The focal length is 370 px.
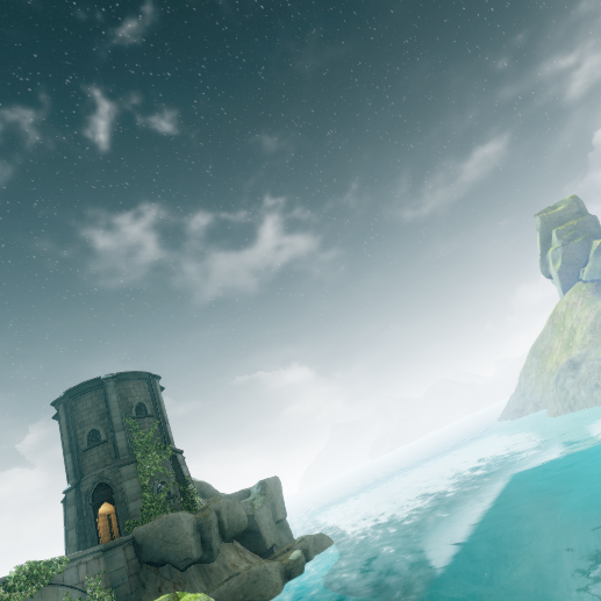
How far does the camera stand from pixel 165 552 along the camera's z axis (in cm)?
1802

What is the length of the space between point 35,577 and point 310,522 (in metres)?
70.8

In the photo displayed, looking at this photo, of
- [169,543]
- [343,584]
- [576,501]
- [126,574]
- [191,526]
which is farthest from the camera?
[343,584]

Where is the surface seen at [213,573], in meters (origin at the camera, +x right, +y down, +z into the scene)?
(-4.58, 14.27, 18.98)

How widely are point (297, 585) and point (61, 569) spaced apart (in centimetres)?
1123

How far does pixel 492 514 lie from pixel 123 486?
30289 millimetres

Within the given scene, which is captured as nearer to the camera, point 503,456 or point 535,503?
point 535,503

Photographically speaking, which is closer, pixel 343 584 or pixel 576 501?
pixel 576 501

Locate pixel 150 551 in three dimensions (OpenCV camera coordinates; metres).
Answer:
(-7.48, 12.50, 18.02)

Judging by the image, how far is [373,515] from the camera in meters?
60.7

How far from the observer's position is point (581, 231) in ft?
185

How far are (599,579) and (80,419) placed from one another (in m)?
30.7

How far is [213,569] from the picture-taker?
19.2 metres

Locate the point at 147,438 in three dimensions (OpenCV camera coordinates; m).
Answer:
(-9.77, 8.82, 23.14)

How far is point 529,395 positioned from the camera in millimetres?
54851

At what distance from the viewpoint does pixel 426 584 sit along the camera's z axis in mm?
28232

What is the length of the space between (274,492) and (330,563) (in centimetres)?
615

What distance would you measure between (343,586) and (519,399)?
37.2m

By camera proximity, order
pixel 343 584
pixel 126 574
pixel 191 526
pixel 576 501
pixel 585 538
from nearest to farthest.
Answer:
pixel 126 574
pixel 191 526
pixel 585 538
pixel 576 501
pixel 343 584

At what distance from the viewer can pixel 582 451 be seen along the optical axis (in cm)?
2892

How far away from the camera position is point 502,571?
27513 millimetres

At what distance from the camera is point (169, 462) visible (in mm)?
23558

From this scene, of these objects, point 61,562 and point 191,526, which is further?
point 191,526
